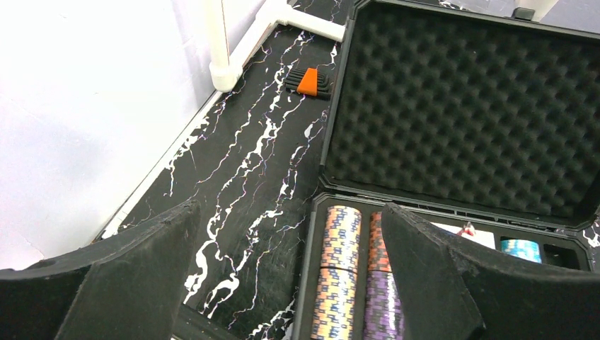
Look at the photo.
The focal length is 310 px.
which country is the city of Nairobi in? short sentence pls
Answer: Nairobi is in Kenya.
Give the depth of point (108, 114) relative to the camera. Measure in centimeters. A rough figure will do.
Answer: Depth: 34 cm.
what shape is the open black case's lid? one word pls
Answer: Rectangular
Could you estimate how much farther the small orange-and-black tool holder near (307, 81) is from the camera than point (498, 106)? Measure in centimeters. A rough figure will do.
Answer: About 15 cm further away.
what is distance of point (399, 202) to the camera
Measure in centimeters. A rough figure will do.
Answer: About 37 cm.
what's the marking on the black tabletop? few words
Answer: White marble-like veins
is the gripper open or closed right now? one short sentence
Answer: The gripper is open.
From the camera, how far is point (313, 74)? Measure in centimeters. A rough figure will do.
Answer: I'd estimate 49 cm.
